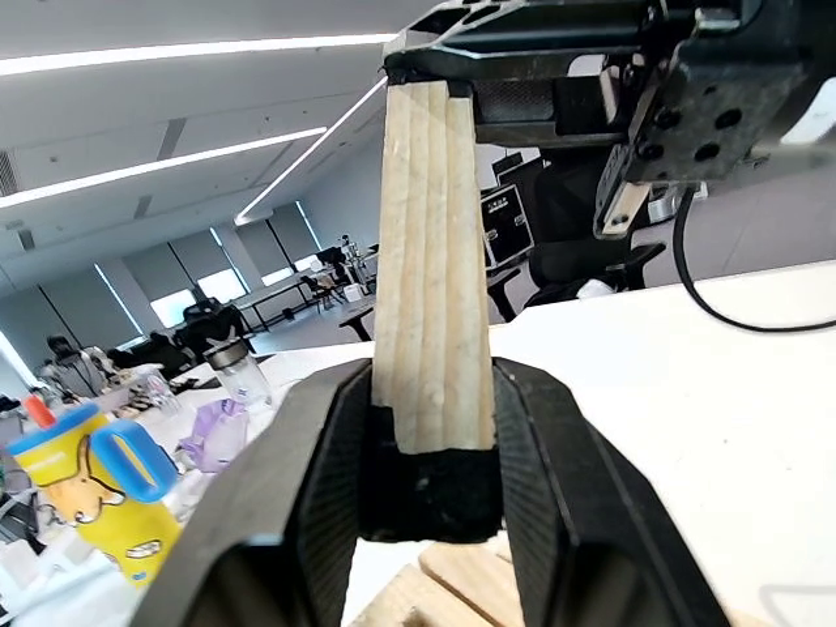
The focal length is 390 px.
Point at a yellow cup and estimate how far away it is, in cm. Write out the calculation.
Pixel: (92, 464)
Endpoints: (69, 523), (158, 448)
Size in pixels = √((158 - 69)² + (523 - 448)²) = 116 px
True size ≈ 11.6 cm
Distance from the camera = focal length × true size / size in pixels = 390 × 11.6 / 116 = 39.0 cm
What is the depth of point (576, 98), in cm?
13.0
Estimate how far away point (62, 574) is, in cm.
48.2
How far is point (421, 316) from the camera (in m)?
0.096
